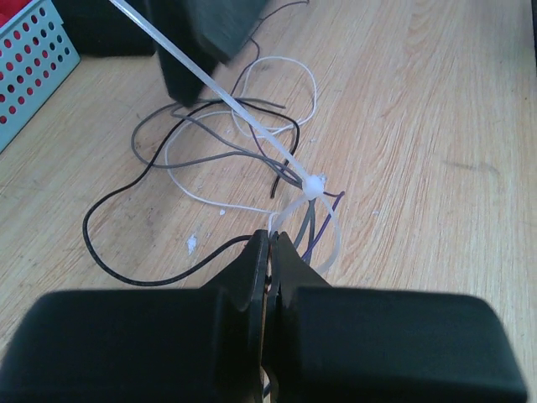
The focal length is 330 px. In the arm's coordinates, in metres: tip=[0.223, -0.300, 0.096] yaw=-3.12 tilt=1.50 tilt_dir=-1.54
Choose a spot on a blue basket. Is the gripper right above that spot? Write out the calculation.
Blue basket: pixel (39, 56)
Where the gripper would land: (277, 306)
Offset right in the image ≈ -0.255 m
Offset up in the image ≈ 0.268 m
Image right, in the arm's axes = (cos(yaw), sin(yaw)) = (cos(-3.12), sin(-3.12)) = (-1.000, -0.022)
Image up, in the arm's axes = (-sin(yaw), cos(yaw)) = (0.022, -1.000)
Move = offset right · image right + offset up · image up = -0.255 · (-1.000, -0.022) + 0.268 · (0.022, -1.000) = (0.261, -0.262) m
Target = tip + move = (0.223, -0.300) + (0.261, -0.262) = (0.484, -0.562) m
Distance to move = √(0.261² + (-0.262)²) = 0.370 m
Lined up (within 0.02 m)? 0.370 ≥ 0.02, so no
